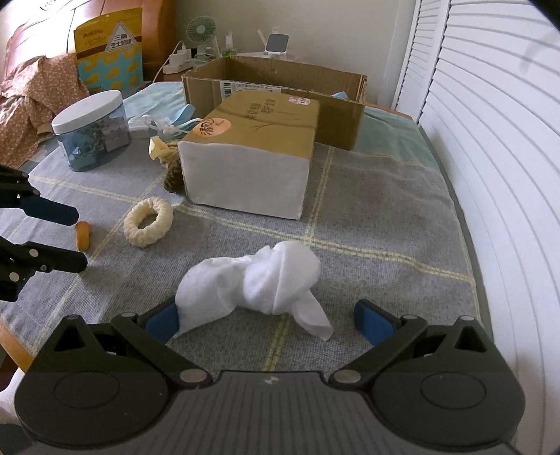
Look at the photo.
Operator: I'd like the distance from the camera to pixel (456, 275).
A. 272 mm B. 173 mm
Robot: B
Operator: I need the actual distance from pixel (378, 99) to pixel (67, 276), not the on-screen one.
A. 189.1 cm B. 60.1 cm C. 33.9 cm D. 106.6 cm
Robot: D
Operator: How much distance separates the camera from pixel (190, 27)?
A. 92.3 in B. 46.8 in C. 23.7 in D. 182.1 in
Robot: C
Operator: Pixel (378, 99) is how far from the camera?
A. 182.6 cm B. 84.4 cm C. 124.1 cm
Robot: B
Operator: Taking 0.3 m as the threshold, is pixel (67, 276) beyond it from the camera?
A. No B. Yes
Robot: A
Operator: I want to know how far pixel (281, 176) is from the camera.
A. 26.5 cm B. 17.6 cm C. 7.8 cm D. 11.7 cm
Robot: B
